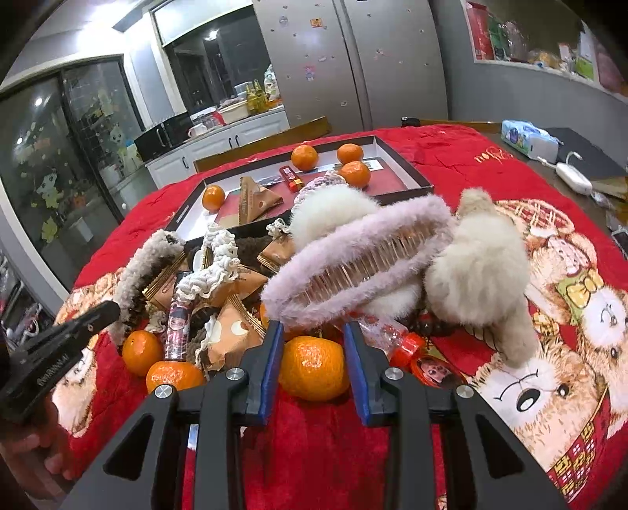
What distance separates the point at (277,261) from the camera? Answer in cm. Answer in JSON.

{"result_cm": 18.4}

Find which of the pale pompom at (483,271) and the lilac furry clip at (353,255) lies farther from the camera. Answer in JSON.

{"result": "lilac furry clip"}

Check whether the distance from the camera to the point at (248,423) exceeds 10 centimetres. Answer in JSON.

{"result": false}

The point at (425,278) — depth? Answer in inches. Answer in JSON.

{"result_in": 5.0}

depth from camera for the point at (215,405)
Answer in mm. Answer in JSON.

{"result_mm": 60}

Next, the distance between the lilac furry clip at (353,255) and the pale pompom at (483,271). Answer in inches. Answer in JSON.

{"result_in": 2.7}

